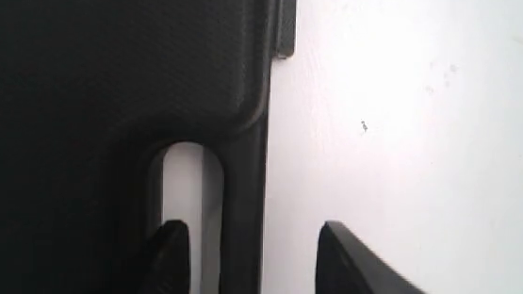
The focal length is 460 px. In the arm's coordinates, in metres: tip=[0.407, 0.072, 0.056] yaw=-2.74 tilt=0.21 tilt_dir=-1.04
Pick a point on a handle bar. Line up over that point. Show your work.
Handle bar: at (244, 177)
Where the gripper would land: (252, 236)
Gap right in the picture ≈ -0.003 m
Gap up in the picture ≈ 0.020 m
Picture right, in the arm's axes = (cos(yaw), sin(yaw)) = (cos(-2.74), sin(-2.74)) = (-0.920, -0.391)
Picture up, in the arm's axes = (-sin(yaw), cos(yaw)) = (0.391, -0.920)
Move = gap right · picture right + gap up · picture up = -0.003 · (-0.920, -0.391) + 0.020 · (0.391, -0.920) = (0.011, -0.017) m
Goal = tip + move = (0.407, 0.072) + (0.011, -0.017) = (0.418, 0.055) m
Distance to move = √(0.011² + (-0.017)²) = 0.02025 m
Lined up before moving (within 0.02 m)? 0.02025 ≥ 0.02, so no
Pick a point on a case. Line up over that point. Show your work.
Case: at (88, 55)
Where the gripper would land: (252, 236)
Gap right in the picture ≈ -0.049 m
Gap up in the picture ≈ 0.057 m
Picture right, in the arm's axes = (cos(yaw), sin(yaw)) = (cos(-2.74), sin(-2.74)) = (-0.920, -0.391)
Picture up, in the arm's axes = (-sin(yaw), cos(yaw)) = (0.391, -0.920)
Move = gap right · picture right + gap up · picture up = -0.049 · (-0.920, -0.391) + 0.057 · (0.391, -0.920) = (0.067, -0.033) m
Goal = tip + move = (0.407, 0.072) + (0.067, -0.033) = (0.474, 0.039) m
Distance to move = √(0.067² + (-0.033)²) = 0.075 m
Lined up before moving (within 0.02 m)? 0.075 ≥ 0.02, so no
